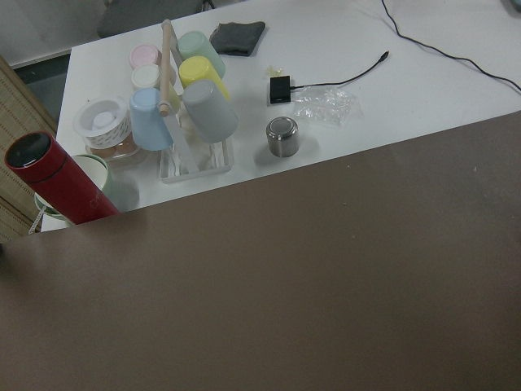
The true width of the cup at (214, 117) is 0.065m.
From one end to the other, the cup at (214, 117) is roughly 0.103m.
Looking through the camera, the cup at (214, 117) is about 0.611m away.
